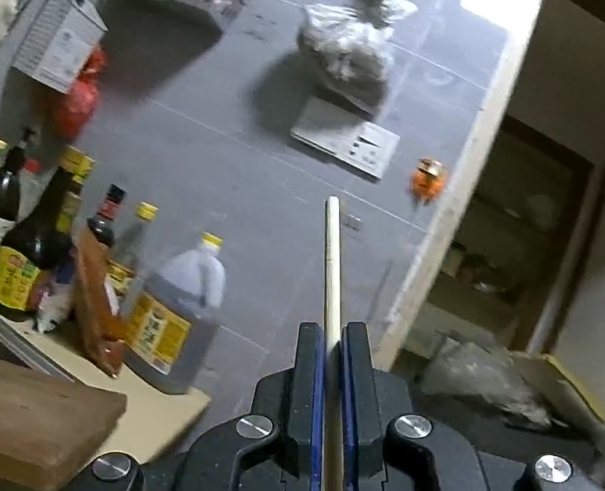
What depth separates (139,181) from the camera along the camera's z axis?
31.22 inches

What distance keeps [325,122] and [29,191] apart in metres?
0.52

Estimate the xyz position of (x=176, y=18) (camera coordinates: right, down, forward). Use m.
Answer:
(-0.257, -0.447, 0.807)

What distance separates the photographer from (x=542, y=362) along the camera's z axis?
1.15m

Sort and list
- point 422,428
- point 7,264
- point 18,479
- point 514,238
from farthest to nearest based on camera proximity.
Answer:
point 514,238 > point 7,264 > point 18,479 > point 422,428

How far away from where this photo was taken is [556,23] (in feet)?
4.62

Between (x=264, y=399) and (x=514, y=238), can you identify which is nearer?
(x=264, y=399)

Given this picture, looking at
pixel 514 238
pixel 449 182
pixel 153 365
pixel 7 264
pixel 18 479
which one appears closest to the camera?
pixel 18 479

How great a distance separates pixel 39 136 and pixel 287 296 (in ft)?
1.82

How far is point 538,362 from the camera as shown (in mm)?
1171

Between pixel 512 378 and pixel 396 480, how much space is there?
1348 mm

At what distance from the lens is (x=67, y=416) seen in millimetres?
352

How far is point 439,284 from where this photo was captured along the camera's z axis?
2.06 meters

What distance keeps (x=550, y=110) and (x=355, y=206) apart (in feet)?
5.57

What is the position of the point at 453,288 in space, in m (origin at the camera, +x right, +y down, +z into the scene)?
(0.703, 0.207, 2.057)

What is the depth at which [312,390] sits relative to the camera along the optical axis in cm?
9.4

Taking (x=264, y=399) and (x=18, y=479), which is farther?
(x=18, y=479)

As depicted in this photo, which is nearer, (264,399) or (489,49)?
(264,399)

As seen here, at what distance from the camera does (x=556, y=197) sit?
80.00 inches

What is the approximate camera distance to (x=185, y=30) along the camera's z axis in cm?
81.4

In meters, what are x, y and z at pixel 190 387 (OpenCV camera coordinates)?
(-0.195, 0.246, 0.753)

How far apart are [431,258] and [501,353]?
861 mm

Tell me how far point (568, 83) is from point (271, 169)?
5.362 ft
